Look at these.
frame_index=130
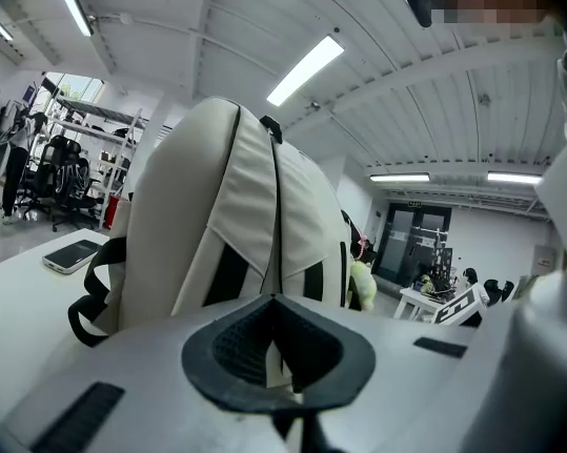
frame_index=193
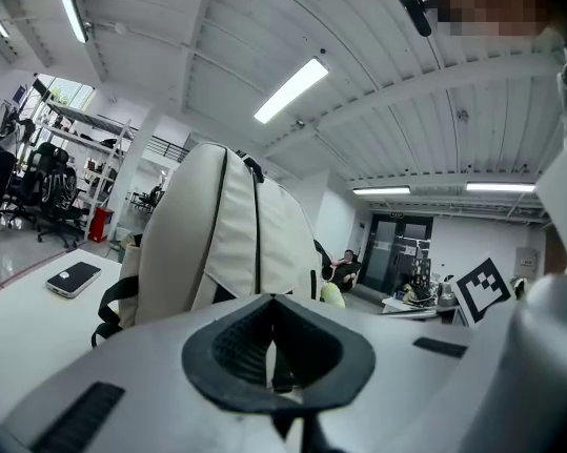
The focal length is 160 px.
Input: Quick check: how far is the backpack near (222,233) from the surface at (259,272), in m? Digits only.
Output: 0.07
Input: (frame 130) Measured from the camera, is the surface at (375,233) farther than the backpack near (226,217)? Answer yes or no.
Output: Yes
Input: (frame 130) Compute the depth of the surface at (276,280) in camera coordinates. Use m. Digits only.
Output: 0.15
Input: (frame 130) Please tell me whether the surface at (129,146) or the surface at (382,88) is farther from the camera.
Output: surface at (129,146)
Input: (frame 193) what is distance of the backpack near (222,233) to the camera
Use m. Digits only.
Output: 0.19
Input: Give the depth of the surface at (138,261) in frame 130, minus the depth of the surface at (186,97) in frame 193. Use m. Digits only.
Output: -1.77
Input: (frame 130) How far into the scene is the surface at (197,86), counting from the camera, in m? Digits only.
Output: 1.90
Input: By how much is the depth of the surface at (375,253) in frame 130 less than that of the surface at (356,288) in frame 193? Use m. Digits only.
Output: 1.27
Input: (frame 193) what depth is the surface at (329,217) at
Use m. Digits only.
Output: 3.54
